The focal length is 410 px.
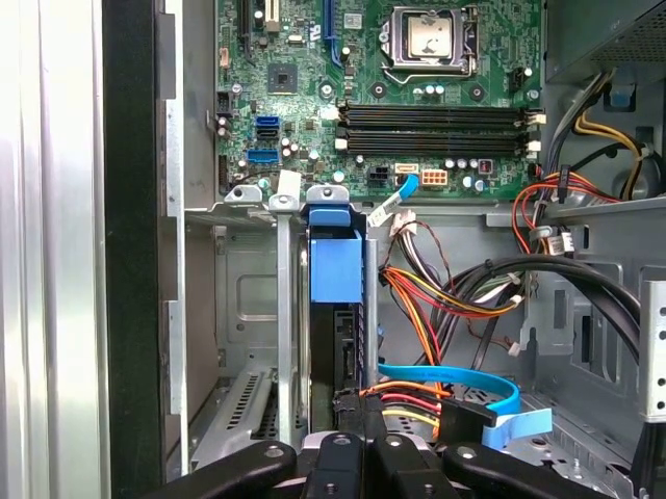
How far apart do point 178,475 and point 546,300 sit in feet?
0.803

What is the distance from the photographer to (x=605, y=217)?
24.9cm

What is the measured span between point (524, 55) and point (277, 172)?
0.698 ft

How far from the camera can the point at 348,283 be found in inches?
6.77

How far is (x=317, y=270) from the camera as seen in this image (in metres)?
0.171

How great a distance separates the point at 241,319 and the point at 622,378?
0.844ft

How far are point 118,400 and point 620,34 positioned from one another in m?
0.337

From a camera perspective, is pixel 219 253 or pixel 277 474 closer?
pixel 277 474

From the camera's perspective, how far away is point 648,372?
0.175 metres

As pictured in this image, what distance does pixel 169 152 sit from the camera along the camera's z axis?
15.7 centimetres

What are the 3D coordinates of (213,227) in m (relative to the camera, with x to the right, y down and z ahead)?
(-0.091, -0.021, 0.315)

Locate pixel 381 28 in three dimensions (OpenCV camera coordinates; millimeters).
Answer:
(37, -172, 310)

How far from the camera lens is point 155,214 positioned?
152 millimetres

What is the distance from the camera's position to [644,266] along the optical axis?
218 millimetres

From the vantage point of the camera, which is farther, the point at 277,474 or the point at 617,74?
the point at 617,74

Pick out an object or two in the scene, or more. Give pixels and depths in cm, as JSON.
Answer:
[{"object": "disk", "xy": [335, 333], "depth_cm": 17.7}]

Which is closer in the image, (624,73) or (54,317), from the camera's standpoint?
(54,317)

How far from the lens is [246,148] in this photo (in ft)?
1.011
